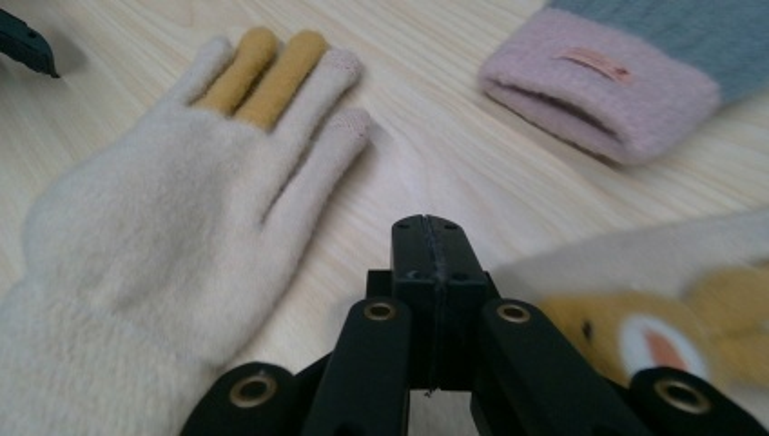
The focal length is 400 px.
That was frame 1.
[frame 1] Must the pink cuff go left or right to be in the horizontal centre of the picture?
Left
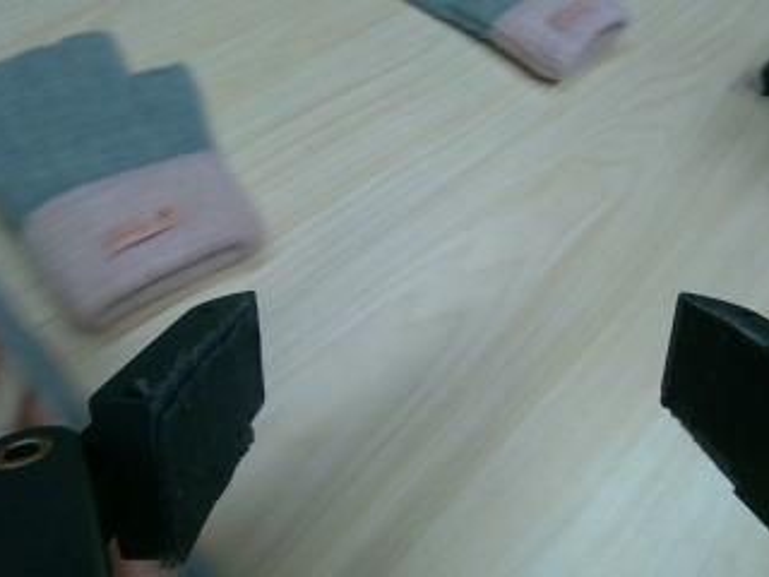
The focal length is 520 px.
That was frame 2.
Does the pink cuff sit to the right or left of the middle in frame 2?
Left
